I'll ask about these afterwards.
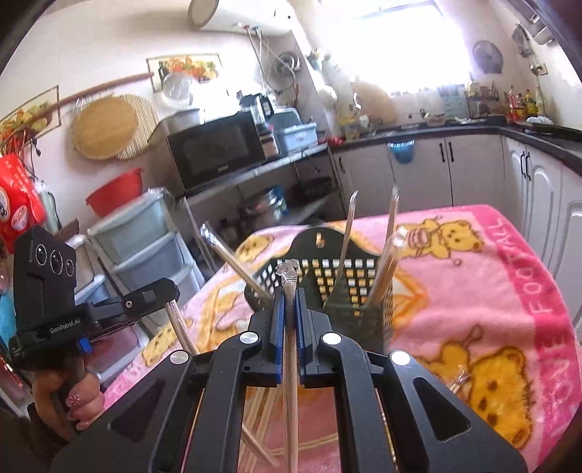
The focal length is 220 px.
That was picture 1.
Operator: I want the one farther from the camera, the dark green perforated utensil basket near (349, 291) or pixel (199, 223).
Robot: pixel (199, 223)
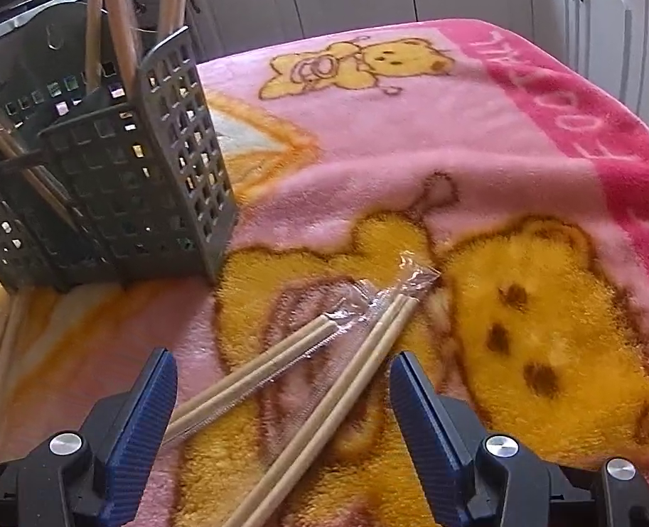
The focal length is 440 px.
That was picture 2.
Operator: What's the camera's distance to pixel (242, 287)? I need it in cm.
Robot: 22.1
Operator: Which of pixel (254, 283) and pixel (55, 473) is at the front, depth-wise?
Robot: pixel (55, 473)
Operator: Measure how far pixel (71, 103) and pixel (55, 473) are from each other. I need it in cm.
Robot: 24.6
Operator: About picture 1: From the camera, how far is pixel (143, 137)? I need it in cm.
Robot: 91.9
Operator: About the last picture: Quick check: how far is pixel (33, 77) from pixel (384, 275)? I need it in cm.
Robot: 24.8
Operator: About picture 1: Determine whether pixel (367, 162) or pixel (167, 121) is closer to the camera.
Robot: pixel (167, 121)
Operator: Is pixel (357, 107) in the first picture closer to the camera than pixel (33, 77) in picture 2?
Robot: Nope
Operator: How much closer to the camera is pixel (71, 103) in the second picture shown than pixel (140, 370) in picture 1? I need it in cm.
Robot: 9.6
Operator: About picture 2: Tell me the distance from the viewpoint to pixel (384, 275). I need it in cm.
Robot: 21.1
